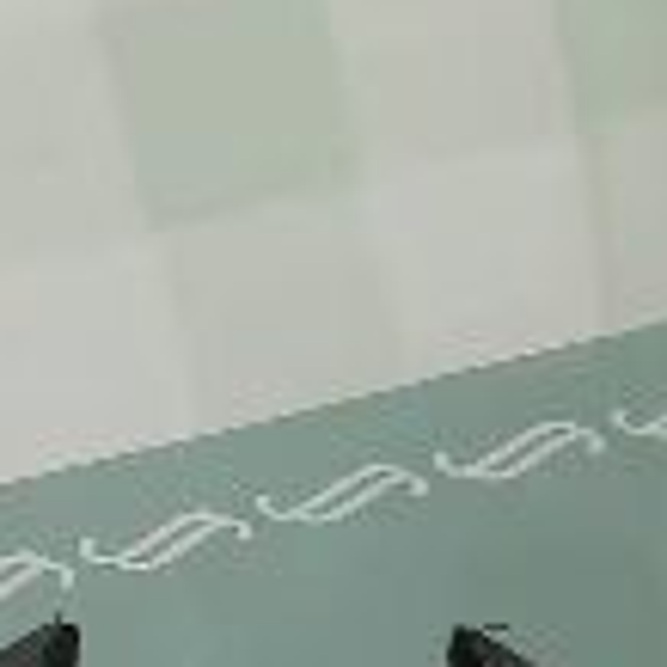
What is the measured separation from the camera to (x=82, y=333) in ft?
0.86

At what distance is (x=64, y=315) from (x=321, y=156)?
53 mm

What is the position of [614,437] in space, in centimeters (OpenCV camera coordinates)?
(5.3, 2.0, 27.8)

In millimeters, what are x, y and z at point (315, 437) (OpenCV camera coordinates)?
(-3, 19, 271)

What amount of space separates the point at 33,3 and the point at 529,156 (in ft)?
0.29

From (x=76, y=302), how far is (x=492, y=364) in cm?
7.6

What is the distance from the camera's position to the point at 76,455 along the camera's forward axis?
267 millimetres

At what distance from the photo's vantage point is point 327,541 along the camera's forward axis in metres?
0.28

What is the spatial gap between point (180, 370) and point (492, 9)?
0.272 feet

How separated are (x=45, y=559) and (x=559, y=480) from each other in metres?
0.10

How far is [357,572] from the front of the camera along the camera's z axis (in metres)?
0.28

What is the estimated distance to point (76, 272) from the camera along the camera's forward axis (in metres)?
0.26

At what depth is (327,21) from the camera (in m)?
0.25

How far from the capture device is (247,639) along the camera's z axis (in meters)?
0.28

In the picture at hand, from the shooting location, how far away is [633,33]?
0.854 feet

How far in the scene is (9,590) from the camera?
0.27 m

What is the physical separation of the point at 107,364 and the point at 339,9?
2.90 inches

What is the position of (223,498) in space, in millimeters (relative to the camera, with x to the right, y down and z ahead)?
(-20, 31, 272)
